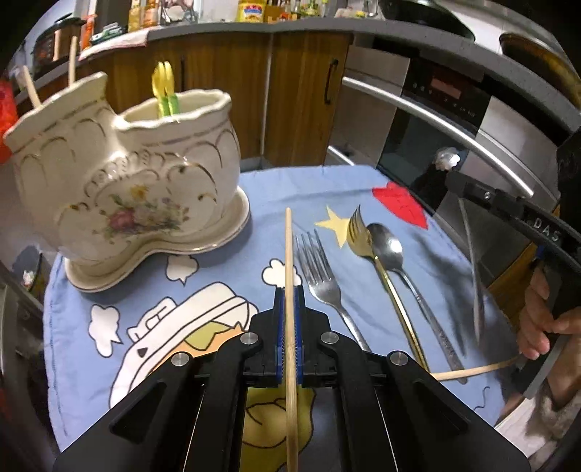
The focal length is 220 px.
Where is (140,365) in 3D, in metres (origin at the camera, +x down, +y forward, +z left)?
(0.086, 0.109, 0.103)

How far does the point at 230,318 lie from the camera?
0.148 meters

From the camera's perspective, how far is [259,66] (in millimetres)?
751

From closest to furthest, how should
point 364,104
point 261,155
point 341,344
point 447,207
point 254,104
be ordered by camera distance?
1. point 341,344
2. point 447,207
3. point 364,104
4. point 254,104
5. point 261,155

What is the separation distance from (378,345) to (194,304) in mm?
140

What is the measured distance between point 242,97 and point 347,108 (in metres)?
0.552

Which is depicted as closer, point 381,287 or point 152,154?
point 152,154

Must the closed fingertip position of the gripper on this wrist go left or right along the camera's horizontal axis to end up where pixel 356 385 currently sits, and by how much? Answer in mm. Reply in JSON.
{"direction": "right", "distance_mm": 20}

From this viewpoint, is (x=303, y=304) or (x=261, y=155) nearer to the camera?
(x=303, y=304)

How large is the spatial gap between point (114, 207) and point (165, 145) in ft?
0.165

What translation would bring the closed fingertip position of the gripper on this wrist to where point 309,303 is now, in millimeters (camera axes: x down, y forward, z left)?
(14, 34, -14)

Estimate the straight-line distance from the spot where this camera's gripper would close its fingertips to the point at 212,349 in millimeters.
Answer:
65

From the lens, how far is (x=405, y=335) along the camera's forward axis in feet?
0.490

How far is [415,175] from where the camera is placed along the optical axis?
0.436 metres

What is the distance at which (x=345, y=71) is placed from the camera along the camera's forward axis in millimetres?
474

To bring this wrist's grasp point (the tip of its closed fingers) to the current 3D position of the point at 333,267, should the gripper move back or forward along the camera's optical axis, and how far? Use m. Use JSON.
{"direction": "forward", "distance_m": 0.058}

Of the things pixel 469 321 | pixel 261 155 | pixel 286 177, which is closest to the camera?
pixel 469 321

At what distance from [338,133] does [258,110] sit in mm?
525

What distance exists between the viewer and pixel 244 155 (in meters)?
1.078

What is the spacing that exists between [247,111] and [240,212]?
0.926 m

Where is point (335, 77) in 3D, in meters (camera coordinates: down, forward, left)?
(-0.464, 0.508, -0.128)

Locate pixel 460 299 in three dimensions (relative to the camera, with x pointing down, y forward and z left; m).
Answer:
(0.060, 0.173, -0.172)

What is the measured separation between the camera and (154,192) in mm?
113

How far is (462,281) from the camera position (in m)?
0.189

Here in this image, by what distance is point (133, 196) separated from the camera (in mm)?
108

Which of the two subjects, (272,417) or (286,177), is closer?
(272,417)

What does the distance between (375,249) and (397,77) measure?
1.437 ft
